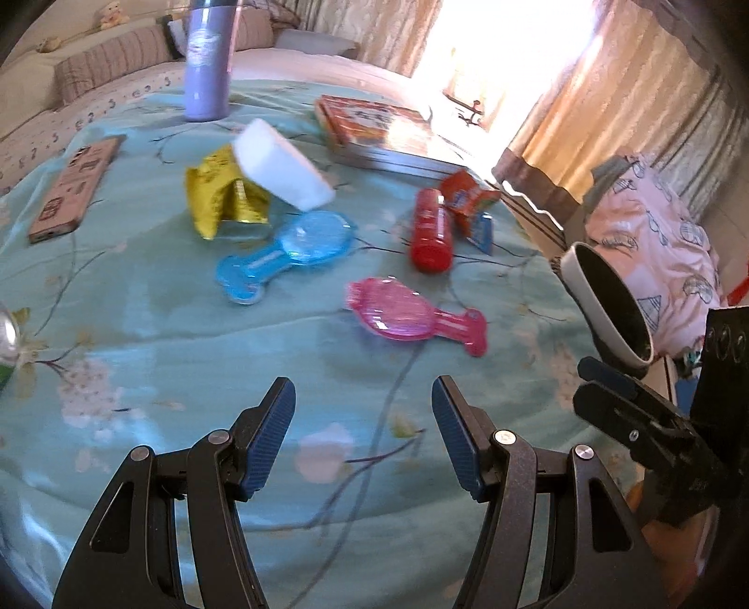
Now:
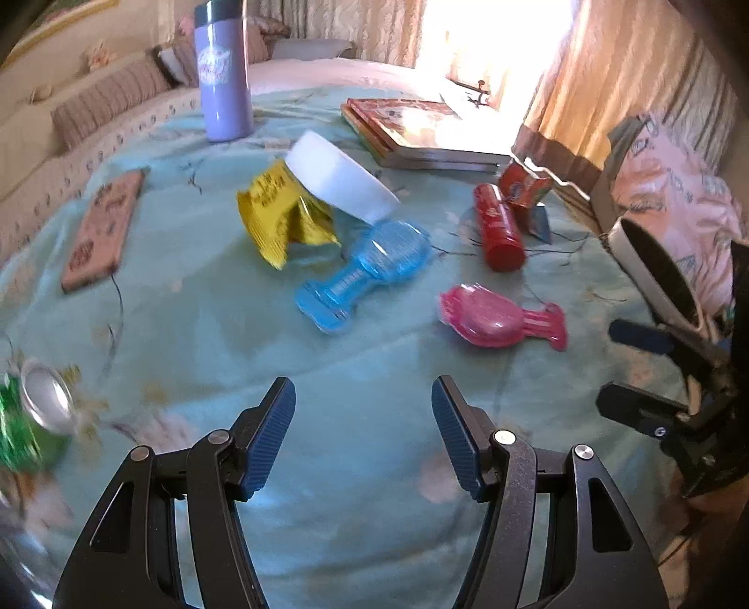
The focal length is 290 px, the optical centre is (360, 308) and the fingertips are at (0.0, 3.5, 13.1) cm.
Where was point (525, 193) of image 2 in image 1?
[469, 202]
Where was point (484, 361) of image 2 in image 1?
[385, 353]
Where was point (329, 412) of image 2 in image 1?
[224, 376]
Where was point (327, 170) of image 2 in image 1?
[266, 157]
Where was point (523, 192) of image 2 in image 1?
[467, 201]
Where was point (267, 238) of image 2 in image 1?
[202, 211]
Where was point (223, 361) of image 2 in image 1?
[146, 316]
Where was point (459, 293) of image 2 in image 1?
[370, 285]
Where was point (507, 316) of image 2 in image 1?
[418, 313]
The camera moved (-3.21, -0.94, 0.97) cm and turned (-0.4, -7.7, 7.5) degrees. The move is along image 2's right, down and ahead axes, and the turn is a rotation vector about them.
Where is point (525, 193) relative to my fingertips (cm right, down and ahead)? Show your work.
Same point in image 1: (469, 202)
Lens distortion: too large to triangulate
Estimated depth ≈ 21.8 cm
Right of the camera ≈ 15.0 cm
Down from the camera ≈ -10.5 cm
Offset = (right, down, depth) − fingertips = (15.0, -10.5, 21.8) − (0.0, 3.5, 13.1) = (15.0, -14.0, 8.7) cm
Would closing now pinch that exact spot? no
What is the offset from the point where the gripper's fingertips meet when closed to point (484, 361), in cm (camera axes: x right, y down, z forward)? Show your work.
Same point in image 1: (385, 353)
Lens distortion: too large to triangulate
Estimated depth ≈ 15.8 cm
Right of the camera ≈ 7.3 cm
Down from the camera ≈ 3.1 cm
Offset = (right, down, depth) − fingertips = (7.3, 3.1, 15.8) − (0.0, 3.5, 13.1) = (7.3, -0.4, 2.7) cm
Would closing now pinch that exact spot? no
